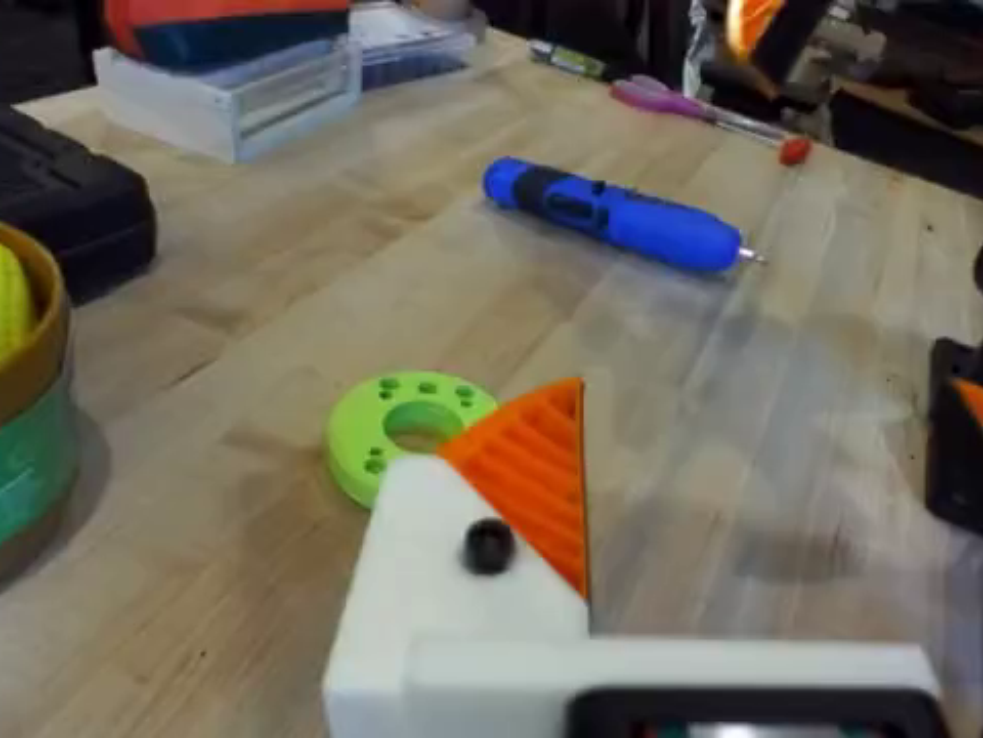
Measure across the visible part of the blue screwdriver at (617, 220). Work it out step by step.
Physical size: about 4.5 cm
Opposite edges: (609, 245), (628, 188)
Size in the image = sqrt((628 - 609)^2 + (245 - 188)^2) = 60 px
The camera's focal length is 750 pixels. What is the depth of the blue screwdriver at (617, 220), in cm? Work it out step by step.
Distance = focal length * physical size / size in the image = 750 * 4.5 / 60 = 56.2 cm
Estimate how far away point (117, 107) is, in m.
0.562
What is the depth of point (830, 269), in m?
0.646
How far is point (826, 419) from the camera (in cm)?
47.3
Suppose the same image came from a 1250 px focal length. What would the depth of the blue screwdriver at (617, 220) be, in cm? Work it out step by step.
Distance = focal length * physical size / size in the image = 1250 * 4.5 / 60 = 93.8 cm
